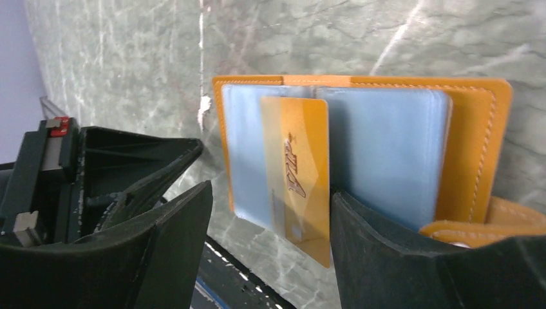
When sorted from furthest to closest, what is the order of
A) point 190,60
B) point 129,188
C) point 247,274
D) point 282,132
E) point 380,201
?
point 247,274 → point 190,60 → point 129,188 → point 282,132 → point 380,201

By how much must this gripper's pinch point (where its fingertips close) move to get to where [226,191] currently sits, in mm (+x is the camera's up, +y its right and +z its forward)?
(-12, -36, 77)

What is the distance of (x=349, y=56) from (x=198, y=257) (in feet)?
0.379

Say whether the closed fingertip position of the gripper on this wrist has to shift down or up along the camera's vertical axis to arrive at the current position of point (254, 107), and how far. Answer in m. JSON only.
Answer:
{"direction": "up", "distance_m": 0.044}

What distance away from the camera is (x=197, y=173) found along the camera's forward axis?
9.82 inches

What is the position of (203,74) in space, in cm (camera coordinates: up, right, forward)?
(5.8, -5.5, 20.6)

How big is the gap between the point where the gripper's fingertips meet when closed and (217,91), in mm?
79

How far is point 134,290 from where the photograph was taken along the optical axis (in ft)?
0.231

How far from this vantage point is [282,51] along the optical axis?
0.155 m

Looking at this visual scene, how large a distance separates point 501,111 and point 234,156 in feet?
0.452

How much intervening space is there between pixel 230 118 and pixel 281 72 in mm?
43

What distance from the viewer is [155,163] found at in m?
0.196

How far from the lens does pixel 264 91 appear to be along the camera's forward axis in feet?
0.491

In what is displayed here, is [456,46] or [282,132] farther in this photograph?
[282,132]

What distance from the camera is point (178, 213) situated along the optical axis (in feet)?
0.324

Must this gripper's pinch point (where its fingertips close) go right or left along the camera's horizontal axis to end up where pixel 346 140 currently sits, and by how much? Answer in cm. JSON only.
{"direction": "right", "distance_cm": 3.6}

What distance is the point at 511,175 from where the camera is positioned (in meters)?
0.103

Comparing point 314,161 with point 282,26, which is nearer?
point 314,161

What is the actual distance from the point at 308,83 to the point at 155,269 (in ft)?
0.331

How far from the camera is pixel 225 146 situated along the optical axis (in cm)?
19.1

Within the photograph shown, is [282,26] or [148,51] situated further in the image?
[148,51]

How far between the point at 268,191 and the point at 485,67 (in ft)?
0.387

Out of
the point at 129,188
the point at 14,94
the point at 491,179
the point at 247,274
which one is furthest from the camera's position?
the point at 14,94

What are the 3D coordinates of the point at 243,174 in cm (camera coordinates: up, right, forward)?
(-1.4, -2.2, 18.1)

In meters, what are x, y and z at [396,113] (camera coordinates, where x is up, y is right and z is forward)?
(0.015, 0.045, 0.107)

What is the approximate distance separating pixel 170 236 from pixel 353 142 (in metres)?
0.082

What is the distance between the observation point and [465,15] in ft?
0.325
